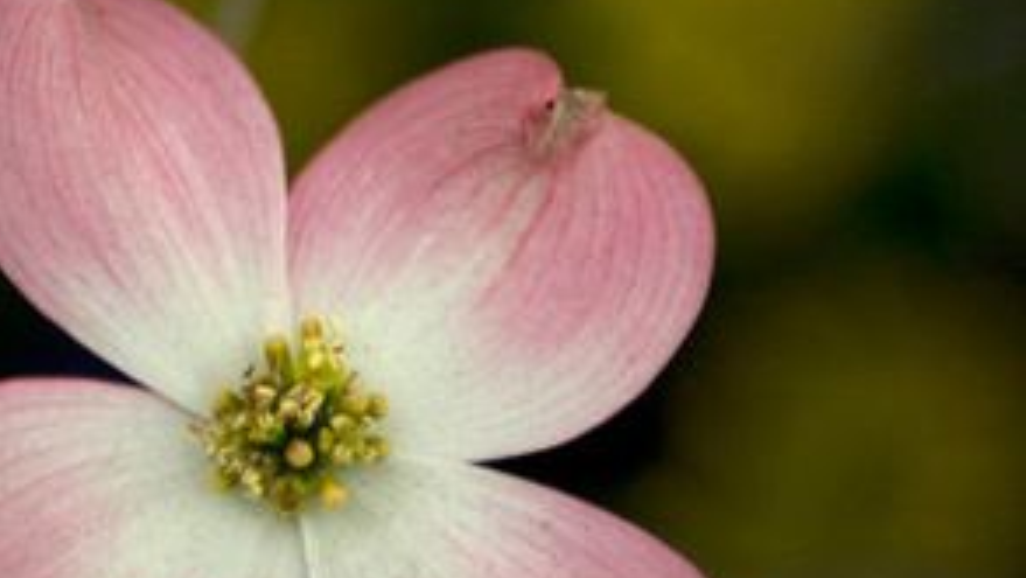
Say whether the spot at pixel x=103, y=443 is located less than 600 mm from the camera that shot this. yes
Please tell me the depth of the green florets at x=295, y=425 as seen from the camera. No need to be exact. 366 mm
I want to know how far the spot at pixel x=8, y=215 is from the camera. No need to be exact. 359 mm
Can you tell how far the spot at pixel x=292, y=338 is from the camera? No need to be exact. 379 mm
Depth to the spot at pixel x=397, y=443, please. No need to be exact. 376 mm
